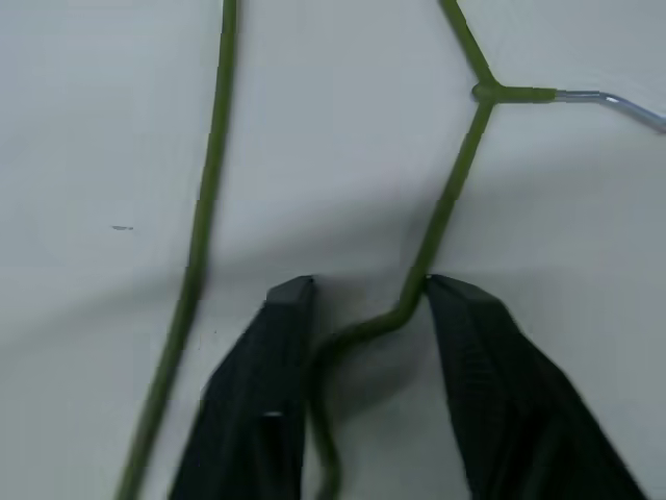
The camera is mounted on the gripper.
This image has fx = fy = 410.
Is point 282,305 or is point 379,340 the farther one from the camera? Use a full sentence.
Between point 282,305 and point 379,340, the more distant from the lens is point 379,340.
What is the depth value of point 452,420? Report lengths in centimetres. Use a full sentence.
Point 452,420 appears at a camera distance of 8.0 centimeters.
Checking: how far is point 390,170 from point 452,420? Report lengths in centimetres. Use a full sentence.
The actual distance between point 390,170 and point 452,420 is close to 6.0 centimeters.
I'd like the distance from the camera to point 341,444. Report lengths in centimetres. Use a full sentence.
In camera coordinates, point 341,444 has a depth of 9.0 centimeters.
Determine whether point 461,225 is located at a distance greater than 5 centimeters from the camera. Answer yes or no.
Yes.
Range to point 390,170? Report lengths in centimetres. Use a full sentence.
The depth of point 390,170 is 10.5 centimeters.
